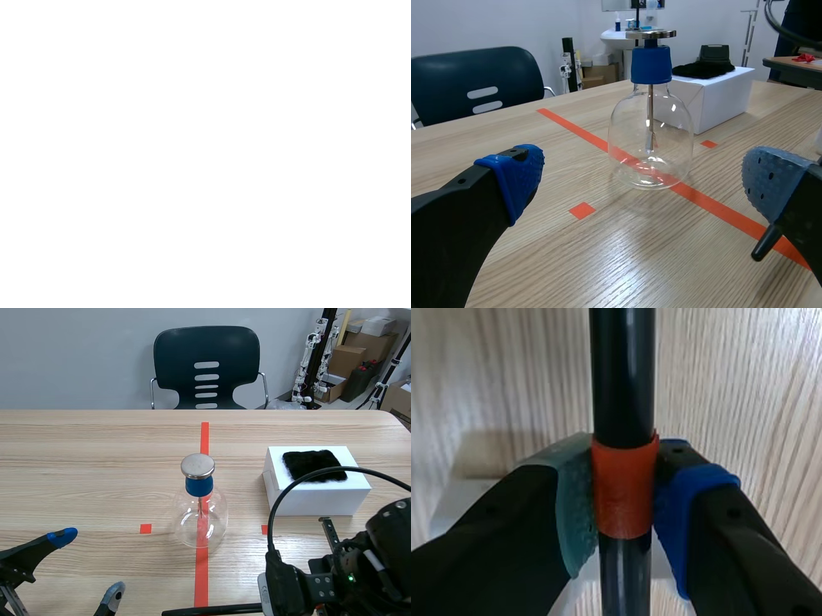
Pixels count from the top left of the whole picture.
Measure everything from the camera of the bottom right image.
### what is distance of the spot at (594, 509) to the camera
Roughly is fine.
It's about 11 cm away.

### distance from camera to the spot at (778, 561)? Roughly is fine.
Estimated at 7 cm.

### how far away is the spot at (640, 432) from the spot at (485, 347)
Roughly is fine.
Around 6 cm.

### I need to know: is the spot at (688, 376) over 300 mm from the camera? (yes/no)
no

